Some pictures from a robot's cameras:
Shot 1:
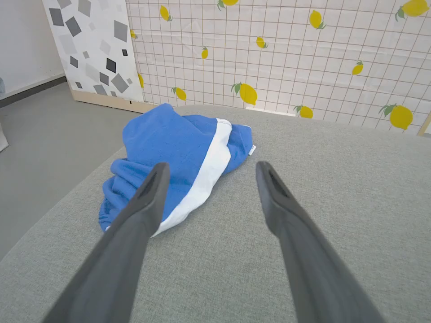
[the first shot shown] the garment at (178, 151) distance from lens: 0.26 m
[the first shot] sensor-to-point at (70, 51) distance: 1.12 m
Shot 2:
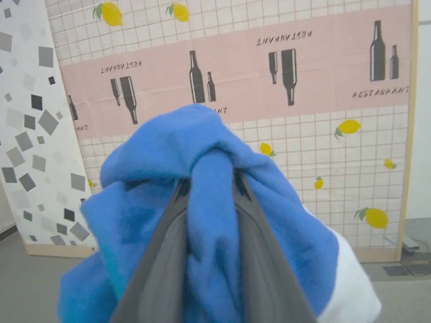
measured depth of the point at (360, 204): 0.82 m
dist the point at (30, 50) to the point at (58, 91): 0.19 m
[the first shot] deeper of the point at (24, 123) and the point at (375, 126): the point at (24, 123)
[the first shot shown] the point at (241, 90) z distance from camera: 0.97 m
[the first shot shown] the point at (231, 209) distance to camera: 0.26 m
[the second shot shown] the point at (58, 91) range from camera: 0.83 m
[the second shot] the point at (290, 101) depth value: 0.76 m
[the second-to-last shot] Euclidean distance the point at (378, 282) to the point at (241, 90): 0.88 m
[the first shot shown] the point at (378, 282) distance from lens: 0.20 m
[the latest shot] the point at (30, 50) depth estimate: 0.79 m
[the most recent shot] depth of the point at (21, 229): 1.10 m
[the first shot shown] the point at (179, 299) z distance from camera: 0.19 m
